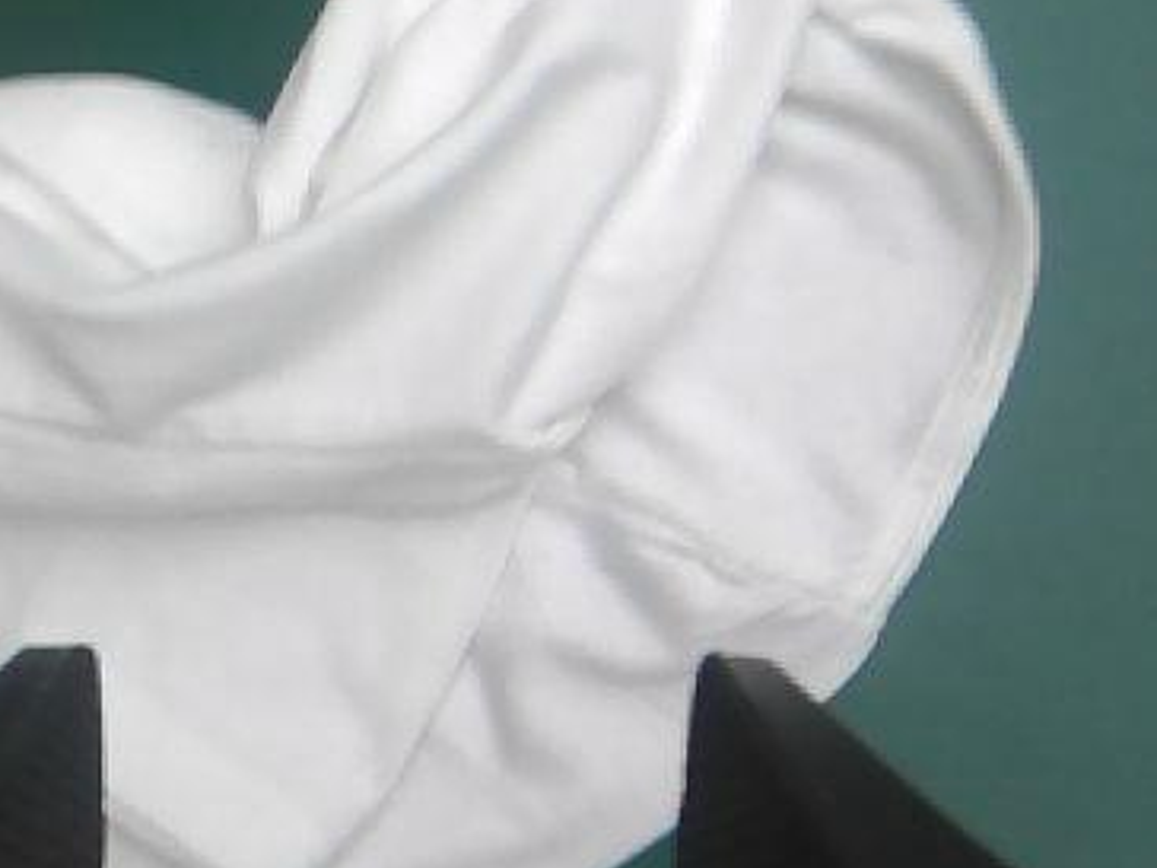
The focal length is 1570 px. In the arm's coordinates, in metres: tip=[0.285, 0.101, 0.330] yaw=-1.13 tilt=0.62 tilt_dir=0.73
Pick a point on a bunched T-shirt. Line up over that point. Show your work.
Bunched T-shirt: pixel (414, 364)
Spot straight below the gripper: (583, 731)
Offset right in the image: about -0.040 m
Offset up in the image: about 0.085 m
Image right, in the arm's axes = (cos(yaw), sin(yaw)) = (cos(-1.13), sin(-1.13)) = (0.427, -0.904)
Image up, in the arm's axes = (-sin(yaw), cos(yaw)) = (0.904, 0.427)
Move = offset right * image right + offset up * image up = -0.040 * (0.427, -0.904) + 0.085 * (0.904, 0.427) = (0.060, 0.072) m
New position = tip + move = (0.285, 0.101) + (0.060, 0.072) = (0.345, 0.173) m
Distance to move = sqrt(0.060^2 + 0.072^2) = 0.094 m
Lined up to begin with (within 0.02 m)? 0.094 >= 0.02, so no
